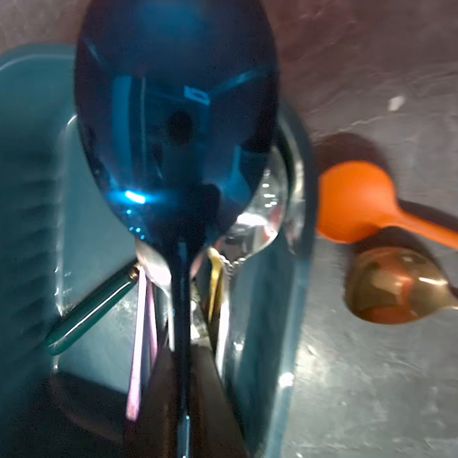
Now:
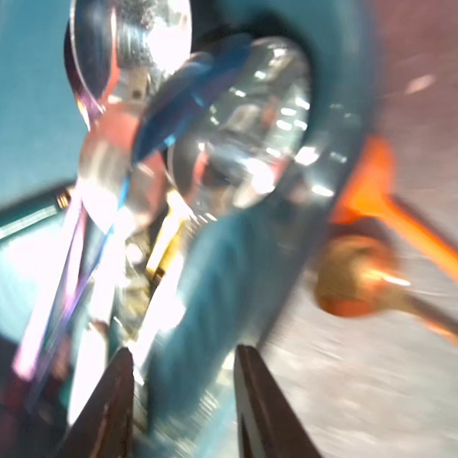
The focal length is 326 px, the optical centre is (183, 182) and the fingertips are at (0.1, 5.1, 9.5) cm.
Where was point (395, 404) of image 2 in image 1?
out of view
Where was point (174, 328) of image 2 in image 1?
[240, 357]
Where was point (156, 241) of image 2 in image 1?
[209, 290]
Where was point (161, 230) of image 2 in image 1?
[211, 281]
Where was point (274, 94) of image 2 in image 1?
[253, 174]
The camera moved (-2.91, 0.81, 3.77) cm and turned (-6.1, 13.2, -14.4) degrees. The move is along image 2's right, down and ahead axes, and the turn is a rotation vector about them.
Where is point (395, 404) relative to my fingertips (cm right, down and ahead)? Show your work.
Match in image 1: out of view, so can't triangulate
Depth by eye: about 17.4 cm
Right of the camera: about 11.4 cm
Down from the camera: about 11.1 cm
From the fingertips = (right, down, depth) - fingertips = (11.4, 11.1, 17.4) - (0.1, 5.1, 9.5) = (11.3, 6.0, 7.9) cm
Between the fingers? no
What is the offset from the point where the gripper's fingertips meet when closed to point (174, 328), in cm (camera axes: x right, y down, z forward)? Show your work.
Match in image 1: (240, 357)
Lens distortion: small
Without the rotation = (240, 357) rotated by (6.1, -13.2, 14.4) degrees = (125, 314)
Parallax in x = 125 - 174 = -49 px
Pixels from centre = 125 - 183 = -58 px
Depth = (focal length * move right - pixels from centre * move ahead) / parallax = (326 * (-2.91) - (-58) * 3.77) / (-49) = (-948.66 - (-218.66)) / (-49) = -730 / (-49) = 14.9 cm
Right of the camera: about -0.4 cm
Down from the camera: about 6.2 cm
From the fingertips = (right, down, depth) - fingertips = (-0.4, 6.2, 14.9) - (0.1, 5.1, 9.5) = (-0.5, 1.1, 5.4) cm
Between the fingers? no
